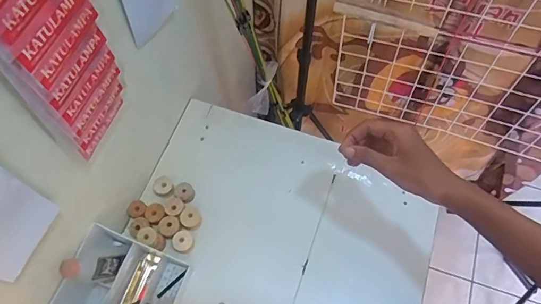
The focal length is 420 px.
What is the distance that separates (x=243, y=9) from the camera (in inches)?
26.62

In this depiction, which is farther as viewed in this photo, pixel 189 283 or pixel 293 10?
pixel 293 10

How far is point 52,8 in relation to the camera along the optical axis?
1.197ft

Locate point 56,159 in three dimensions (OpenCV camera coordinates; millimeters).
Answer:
(-248, 8, 484)

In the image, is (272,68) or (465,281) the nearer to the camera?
(272,68)

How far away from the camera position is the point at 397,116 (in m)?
1.06

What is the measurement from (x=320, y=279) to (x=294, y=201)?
0.443 ft

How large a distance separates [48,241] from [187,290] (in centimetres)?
22.7

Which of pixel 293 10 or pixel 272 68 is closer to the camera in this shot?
pixel 272 68

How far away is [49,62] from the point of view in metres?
0.38

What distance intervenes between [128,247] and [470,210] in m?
0.49

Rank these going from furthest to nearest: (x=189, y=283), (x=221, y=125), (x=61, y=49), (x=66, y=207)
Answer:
(x=221, y=125) → (x=189, y=283) → (x=66, y=207) → (x=61, y=49)

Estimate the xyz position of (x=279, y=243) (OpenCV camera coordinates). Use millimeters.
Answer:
(15, 151, 693)

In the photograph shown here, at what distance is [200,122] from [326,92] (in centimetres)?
56.4

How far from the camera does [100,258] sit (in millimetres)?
597

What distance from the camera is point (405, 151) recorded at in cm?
47.8

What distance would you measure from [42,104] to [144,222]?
32.2cm

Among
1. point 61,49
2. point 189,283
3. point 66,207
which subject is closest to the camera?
point 61,49

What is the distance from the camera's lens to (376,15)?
74.4cm

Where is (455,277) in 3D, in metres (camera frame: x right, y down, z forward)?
(0.596, 0.405, 1.347)

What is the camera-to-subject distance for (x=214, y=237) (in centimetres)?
68.7

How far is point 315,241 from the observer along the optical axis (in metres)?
0.70

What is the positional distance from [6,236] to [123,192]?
244 millimetres
